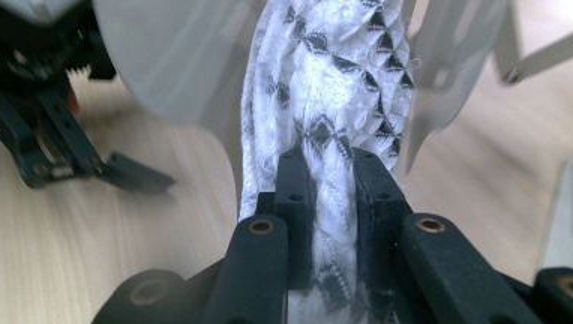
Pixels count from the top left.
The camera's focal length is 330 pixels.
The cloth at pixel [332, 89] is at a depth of 9.8 cm.
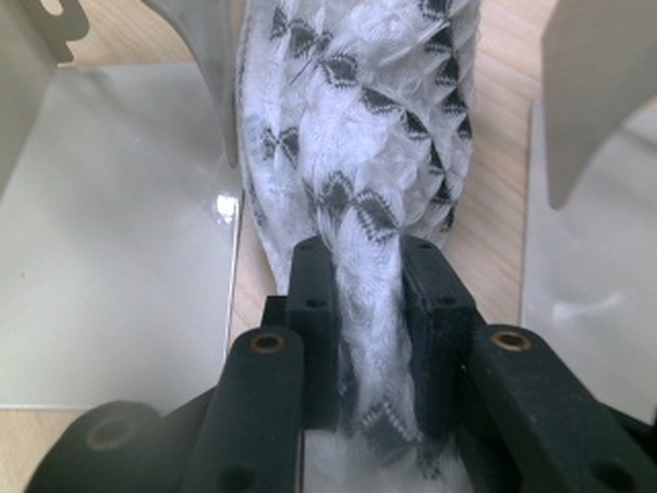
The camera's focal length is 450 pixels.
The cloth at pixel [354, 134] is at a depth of 9.5 cm.
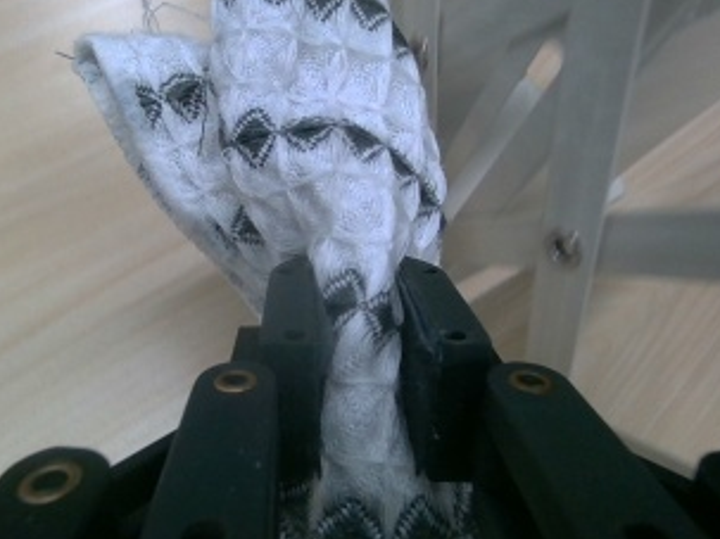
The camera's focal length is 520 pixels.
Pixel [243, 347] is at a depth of 8.4 cm.
